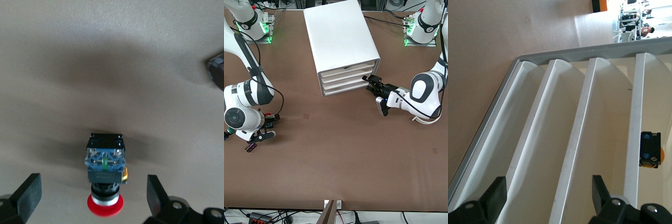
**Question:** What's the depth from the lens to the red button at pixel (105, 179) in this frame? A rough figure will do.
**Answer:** 17 cm

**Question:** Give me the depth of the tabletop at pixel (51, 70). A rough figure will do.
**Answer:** 16 cm

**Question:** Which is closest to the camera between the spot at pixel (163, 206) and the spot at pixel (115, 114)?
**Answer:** the spot at pixel (163, 206)

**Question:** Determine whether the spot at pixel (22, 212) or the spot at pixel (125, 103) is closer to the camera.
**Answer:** the spot at pixel (22, 212)

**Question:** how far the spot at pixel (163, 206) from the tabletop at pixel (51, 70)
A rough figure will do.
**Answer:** 14 cm

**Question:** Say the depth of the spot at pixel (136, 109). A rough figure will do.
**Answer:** 17 cm

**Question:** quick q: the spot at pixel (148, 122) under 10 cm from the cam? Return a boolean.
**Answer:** false

